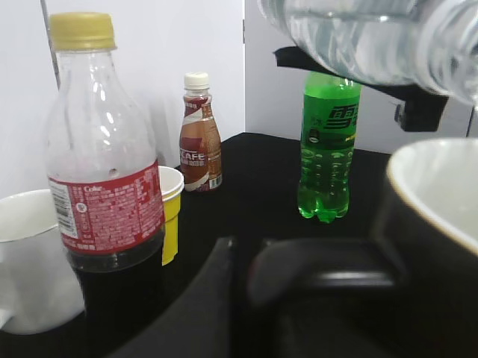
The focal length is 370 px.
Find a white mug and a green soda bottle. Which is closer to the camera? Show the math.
White mug: at (30, 254), depth ≈ 27.5 cm
Green soda bottle: at (328, 149), depth ≈ 37.8 cm
Depths: 27.5 < 37.8
Closer to the camera: white mug
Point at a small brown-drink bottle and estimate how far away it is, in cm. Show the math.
Position in the image: (200, 145)
Edges: (197, 73), (202, 191)
Span in the image = √((202 − 197)² + (191 − 73)²) = 118 px
Real span ≈ 15.8 cm
Distance from the camera = focal length × real span / span in the image = 370 × 15.8 / 118 = 49.5 cm
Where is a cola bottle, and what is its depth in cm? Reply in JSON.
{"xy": [105, 187], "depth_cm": 19.6}
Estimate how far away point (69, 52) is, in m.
0.192
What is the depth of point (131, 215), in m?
0.208
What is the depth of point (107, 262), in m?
0.213
